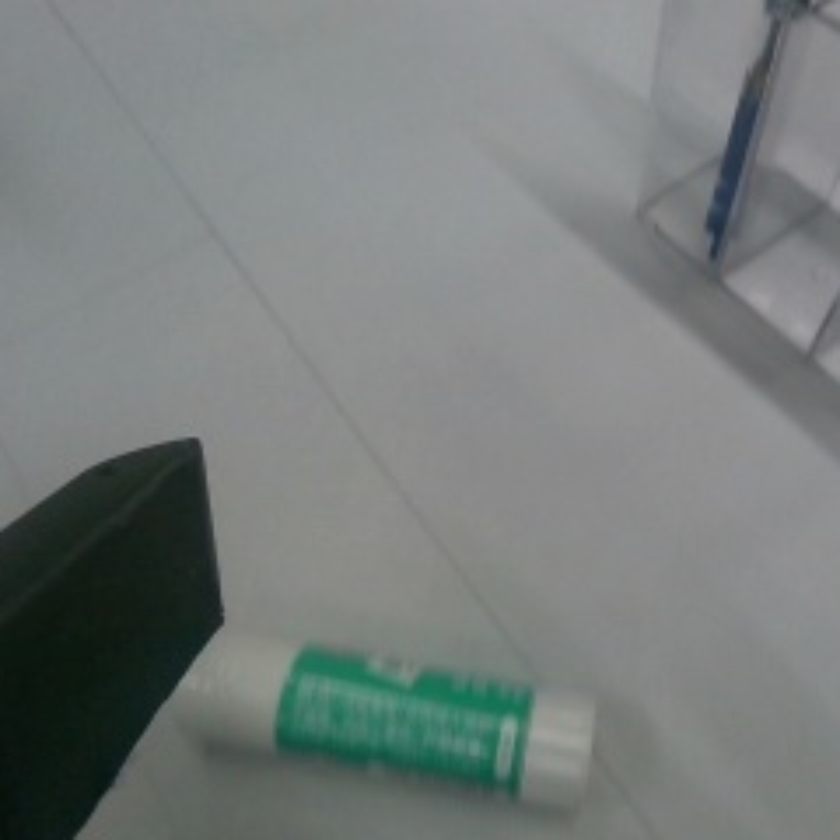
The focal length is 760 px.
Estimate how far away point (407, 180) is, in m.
0.286
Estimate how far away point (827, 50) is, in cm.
17.0
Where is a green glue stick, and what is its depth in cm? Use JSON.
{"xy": [365, 708], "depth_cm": 17.0}
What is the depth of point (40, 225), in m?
0.279
